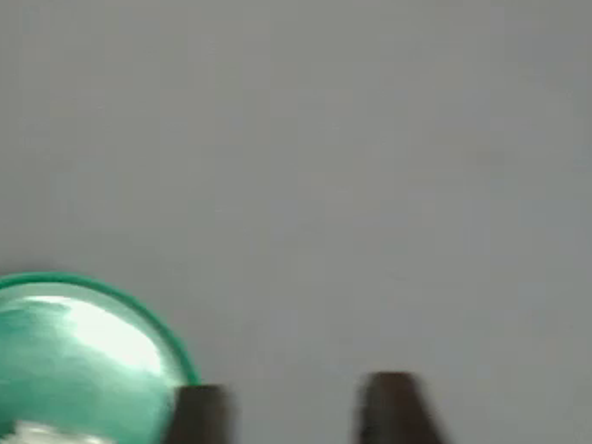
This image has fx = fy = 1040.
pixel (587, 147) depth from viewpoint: 29.5 cm
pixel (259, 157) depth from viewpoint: 27.3 cm
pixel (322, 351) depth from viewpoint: 27.6 cm
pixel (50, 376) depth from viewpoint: 25.8 cm
